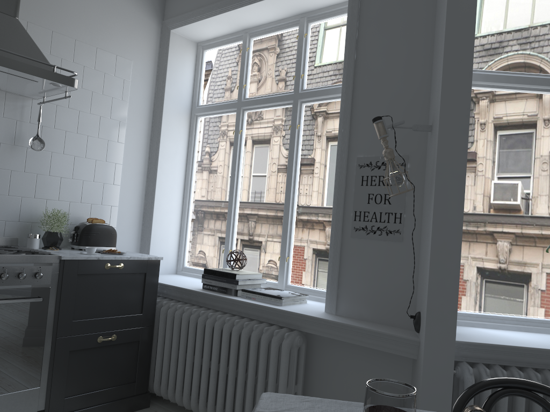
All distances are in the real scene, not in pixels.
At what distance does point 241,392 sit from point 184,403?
516 millimetres

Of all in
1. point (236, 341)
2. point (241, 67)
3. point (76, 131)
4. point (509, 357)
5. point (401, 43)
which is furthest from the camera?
point (241, 67)

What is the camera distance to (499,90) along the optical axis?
9.09ft

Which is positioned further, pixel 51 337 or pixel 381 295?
pixel 51 337

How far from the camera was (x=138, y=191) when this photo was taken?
153 inches

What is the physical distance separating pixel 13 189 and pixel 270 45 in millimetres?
2113

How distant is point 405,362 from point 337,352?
405mm

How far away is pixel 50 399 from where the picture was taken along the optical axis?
9.02ft

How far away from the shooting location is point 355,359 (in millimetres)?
2604

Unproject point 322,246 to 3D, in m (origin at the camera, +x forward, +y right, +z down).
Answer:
(3.22, 0.32, 0.27)

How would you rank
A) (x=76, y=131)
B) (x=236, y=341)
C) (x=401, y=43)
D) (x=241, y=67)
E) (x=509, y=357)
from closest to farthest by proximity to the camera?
(x=509, y=357) < (x=401, y=43) < (x=236, y=341) < (x=76, y=131) < (x=241, y=67)

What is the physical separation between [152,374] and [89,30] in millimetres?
2531

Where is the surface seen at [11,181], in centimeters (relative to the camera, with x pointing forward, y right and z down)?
(312, -173, -16)

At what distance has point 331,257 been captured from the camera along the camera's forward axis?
2.76 metres

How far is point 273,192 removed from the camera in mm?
3544

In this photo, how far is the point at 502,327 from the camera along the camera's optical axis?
8.73ft

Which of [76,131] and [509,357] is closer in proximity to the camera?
[509,357]

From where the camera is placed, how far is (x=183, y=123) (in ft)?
13.5

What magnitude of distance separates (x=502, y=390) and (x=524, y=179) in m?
1.69

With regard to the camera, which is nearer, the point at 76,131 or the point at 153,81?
the point at 76,131

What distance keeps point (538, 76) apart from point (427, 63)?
0.75 meters

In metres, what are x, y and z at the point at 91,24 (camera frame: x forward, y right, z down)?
(3.52, -1.36, -1.34)

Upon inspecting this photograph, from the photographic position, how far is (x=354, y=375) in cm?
260
